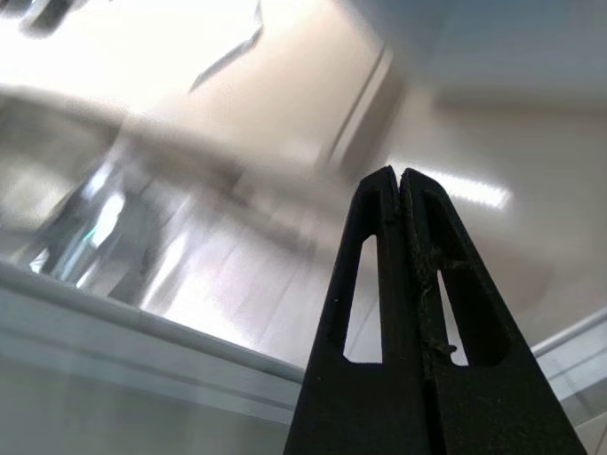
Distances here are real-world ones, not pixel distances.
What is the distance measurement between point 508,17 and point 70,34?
42.36 inches

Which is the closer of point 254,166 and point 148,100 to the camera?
point 254,166

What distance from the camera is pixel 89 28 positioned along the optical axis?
121.0cm

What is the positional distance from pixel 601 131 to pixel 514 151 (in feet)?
0.216

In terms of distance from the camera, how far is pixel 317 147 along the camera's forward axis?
60.0cm

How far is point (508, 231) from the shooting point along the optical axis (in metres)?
0.422

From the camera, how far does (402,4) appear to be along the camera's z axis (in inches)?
16.73

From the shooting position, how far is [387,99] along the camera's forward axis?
538 mm

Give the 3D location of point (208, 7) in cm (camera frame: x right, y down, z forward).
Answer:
(-14.6, -34.1, 90.8)

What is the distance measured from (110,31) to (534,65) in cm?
93.1

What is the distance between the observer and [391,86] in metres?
0.539

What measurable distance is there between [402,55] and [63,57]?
98.7 cm

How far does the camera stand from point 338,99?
61.1 cm

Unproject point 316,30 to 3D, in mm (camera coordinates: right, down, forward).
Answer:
(17, -236, 692)

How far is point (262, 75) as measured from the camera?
0.724 meters

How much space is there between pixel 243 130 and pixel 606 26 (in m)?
0.424

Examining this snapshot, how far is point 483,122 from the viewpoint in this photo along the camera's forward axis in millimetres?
473

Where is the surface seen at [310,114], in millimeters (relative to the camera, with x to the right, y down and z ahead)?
(8, -123, 629)

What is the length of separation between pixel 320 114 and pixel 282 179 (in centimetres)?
8.1
